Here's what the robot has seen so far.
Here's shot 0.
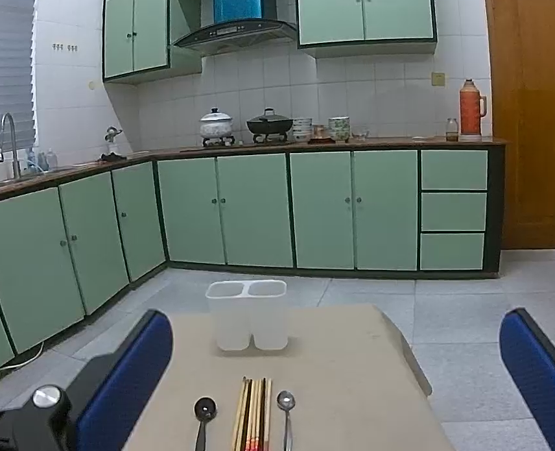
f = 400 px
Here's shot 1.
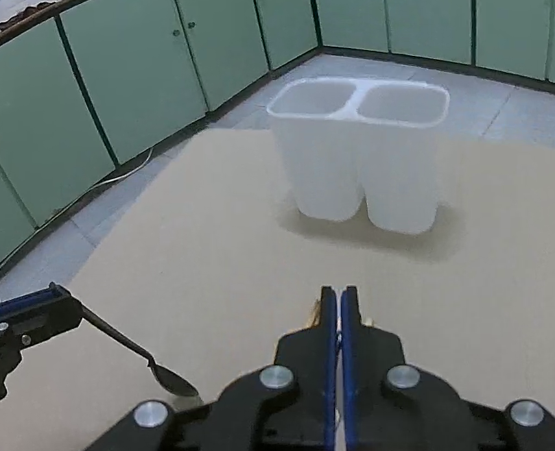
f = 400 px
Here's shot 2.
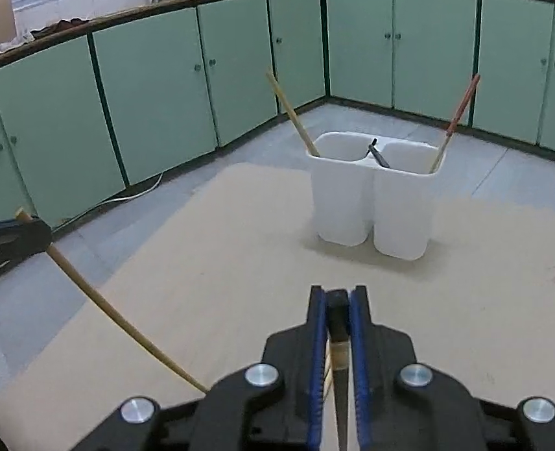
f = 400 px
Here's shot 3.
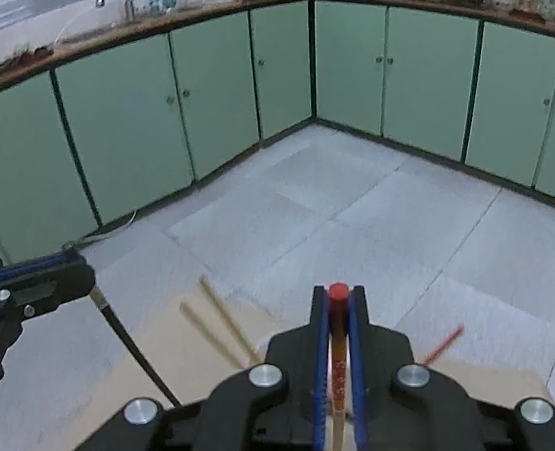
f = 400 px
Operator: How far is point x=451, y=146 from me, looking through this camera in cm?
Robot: 175
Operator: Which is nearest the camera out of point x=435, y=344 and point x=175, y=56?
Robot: point x=435, y=344
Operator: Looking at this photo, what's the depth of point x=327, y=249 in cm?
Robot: 146
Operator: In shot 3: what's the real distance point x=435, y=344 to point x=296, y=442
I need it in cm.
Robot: 115
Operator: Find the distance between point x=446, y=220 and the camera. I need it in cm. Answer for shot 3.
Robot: 152
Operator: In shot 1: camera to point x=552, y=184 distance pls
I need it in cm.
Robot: 36
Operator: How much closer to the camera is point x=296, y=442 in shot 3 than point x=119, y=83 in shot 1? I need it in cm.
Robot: 136
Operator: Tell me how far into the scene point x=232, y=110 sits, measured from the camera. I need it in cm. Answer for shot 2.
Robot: 190
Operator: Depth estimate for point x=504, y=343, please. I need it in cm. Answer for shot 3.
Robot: 103
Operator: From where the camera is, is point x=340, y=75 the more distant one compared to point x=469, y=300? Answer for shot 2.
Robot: Yep.
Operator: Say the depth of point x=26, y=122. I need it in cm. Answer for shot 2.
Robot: 125
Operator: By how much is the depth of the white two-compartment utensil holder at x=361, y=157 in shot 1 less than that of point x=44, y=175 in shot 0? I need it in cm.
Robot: 162
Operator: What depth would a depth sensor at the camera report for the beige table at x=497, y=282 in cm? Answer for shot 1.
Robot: 29
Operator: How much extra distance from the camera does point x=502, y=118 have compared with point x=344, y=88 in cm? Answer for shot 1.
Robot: 99
